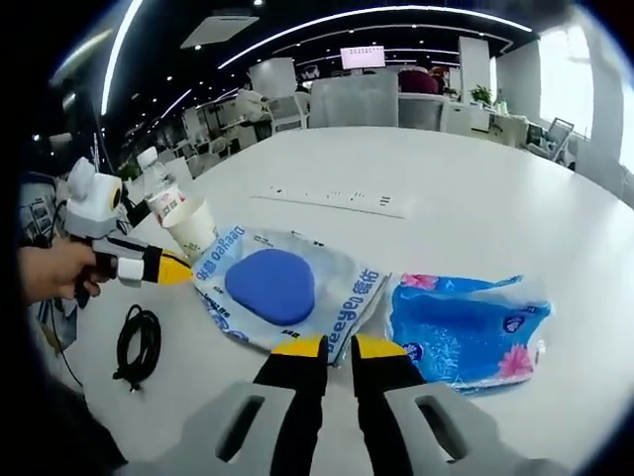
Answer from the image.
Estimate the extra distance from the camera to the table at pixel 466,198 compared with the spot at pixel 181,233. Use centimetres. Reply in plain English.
My estimate is 8.8 cm.

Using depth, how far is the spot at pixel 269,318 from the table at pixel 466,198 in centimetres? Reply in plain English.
About 33.6 cm.

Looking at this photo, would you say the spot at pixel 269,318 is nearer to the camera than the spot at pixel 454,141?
Yep.

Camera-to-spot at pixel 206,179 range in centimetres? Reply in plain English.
Estimated at 60.6 cm.

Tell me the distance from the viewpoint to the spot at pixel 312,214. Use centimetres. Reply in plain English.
Looks like 31.9 cm.

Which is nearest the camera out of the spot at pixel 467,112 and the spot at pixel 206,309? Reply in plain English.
Closer: the spot at pixel 206,309

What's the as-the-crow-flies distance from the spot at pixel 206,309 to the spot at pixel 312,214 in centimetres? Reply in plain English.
I'd say 20.4 cm.

